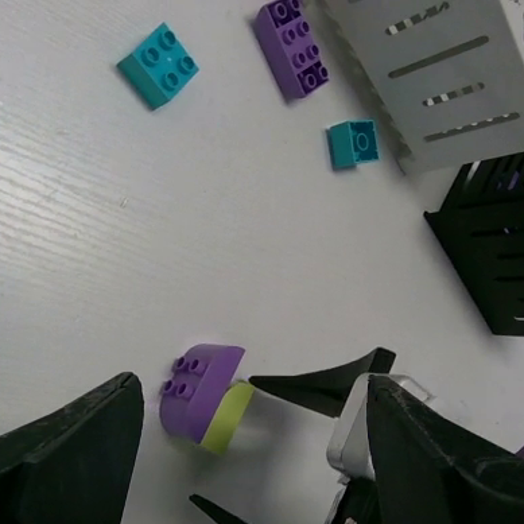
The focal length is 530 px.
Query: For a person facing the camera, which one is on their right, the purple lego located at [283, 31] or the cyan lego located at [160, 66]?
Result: the cyan lego
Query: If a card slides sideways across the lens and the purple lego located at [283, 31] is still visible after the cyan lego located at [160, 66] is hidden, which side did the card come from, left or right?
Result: left
